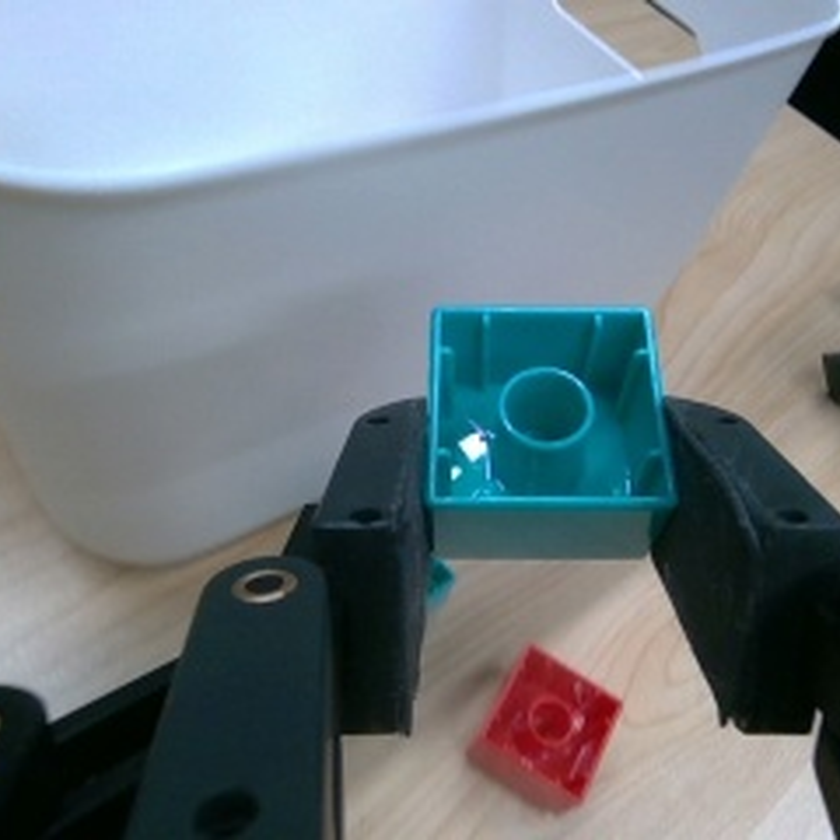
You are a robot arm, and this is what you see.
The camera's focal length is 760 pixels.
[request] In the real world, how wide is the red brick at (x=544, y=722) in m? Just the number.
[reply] 0.032
